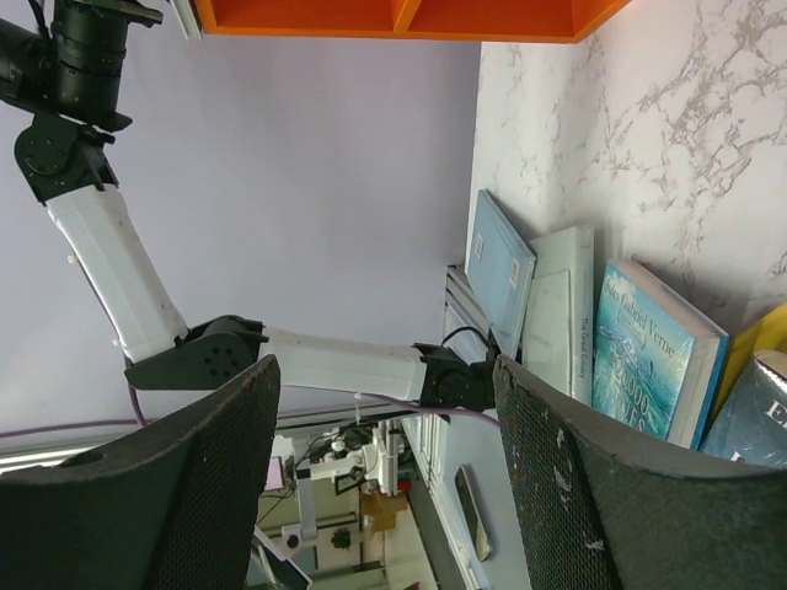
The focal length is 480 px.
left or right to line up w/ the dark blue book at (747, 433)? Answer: right
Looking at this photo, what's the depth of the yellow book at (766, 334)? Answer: approximately 290 mm
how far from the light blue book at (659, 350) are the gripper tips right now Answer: approximately 246 mm
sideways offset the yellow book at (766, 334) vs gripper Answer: 231 mm right
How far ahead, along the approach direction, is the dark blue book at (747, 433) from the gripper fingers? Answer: approximately 36 mm
